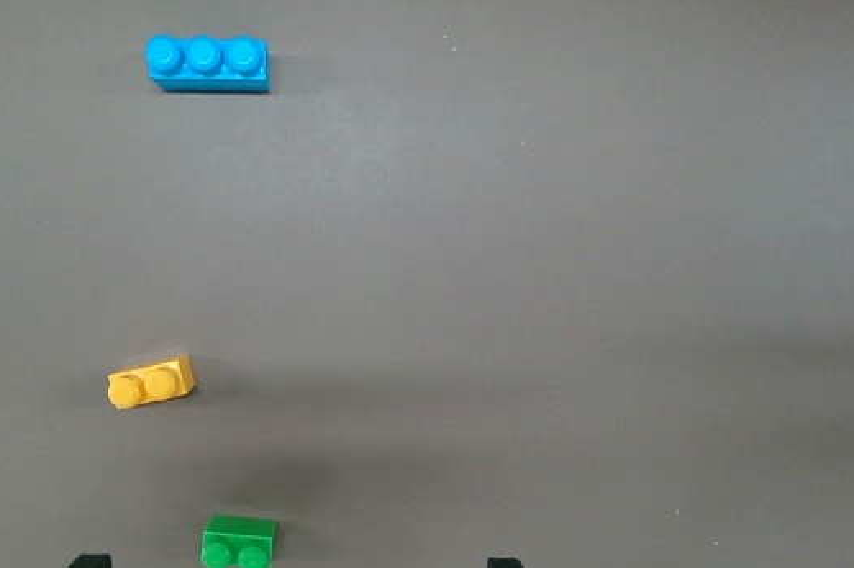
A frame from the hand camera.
If pixel rows were numbered from the bottom of the photo upward, which of the block at pixel <200, 63> or the green brick at pixel <241, 542> would sit on a higher-numbered row? Answer: the block
Would panning the wrist camera slightly left bring the green brick at pixel <241, 542> nearer the image centre? Answer: yes
If the image were rotated 180 degrees, which side would the block at pixel <200, 63> be on, left or right? Answer: right
Panning which way, left or right, would carry the green brick at pixel <241, 542> out of view before it ever reaches the centre? Answer: right
